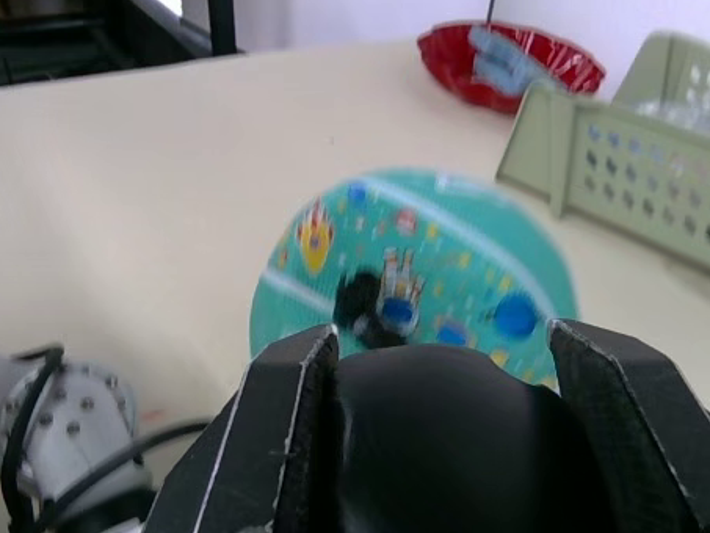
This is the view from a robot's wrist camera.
Is the black T-handle at (455, 513) further away from the camera than point (467, 359)? Format: JSON
Answer: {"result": false}
From where the camera sits, does point (648, 121) lie nearer than point (668, 419)? Format: JSON
Answer: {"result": false}
Measure how much further back point (643, 228) is relative to point (608, 445). Use inches. Format: JSON
Answer: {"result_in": 17.8}
